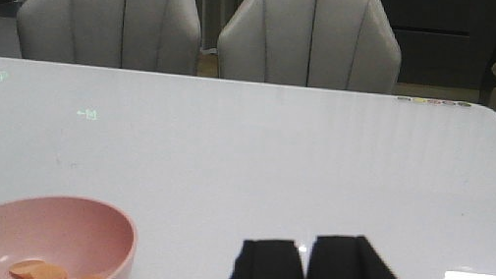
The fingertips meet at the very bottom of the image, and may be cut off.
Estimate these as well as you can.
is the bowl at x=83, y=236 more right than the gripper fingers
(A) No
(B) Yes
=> A
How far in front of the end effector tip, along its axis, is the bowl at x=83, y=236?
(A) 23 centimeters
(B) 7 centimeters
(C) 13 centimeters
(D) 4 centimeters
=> A
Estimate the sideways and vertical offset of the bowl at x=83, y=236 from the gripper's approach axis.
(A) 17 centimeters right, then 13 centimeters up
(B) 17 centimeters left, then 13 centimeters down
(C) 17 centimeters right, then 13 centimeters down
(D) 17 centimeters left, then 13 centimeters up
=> B
